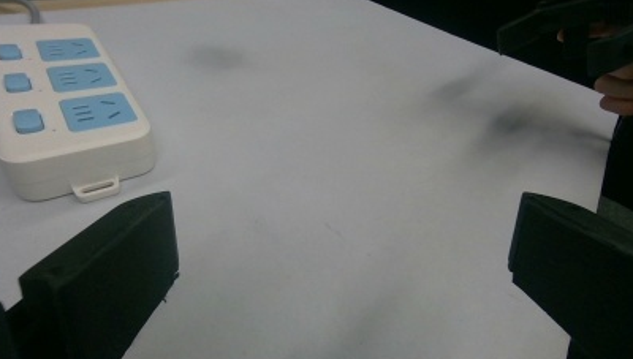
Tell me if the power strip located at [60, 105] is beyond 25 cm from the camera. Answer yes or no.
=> No.
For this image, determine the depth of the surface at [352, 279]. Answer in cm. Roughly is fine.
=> It's about 18 cm away.
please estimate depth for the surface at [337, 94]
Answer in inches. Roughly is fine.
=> 13 in.
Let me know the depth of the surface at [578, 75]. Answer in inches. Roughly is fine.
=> Estimated at 20 in.
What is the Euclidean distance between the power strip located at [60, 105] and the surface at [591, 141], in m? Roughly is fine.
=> They're about 0.47 m apart.
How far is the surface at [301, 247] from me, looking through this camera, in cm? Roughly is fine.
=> Maybe 19 cm.
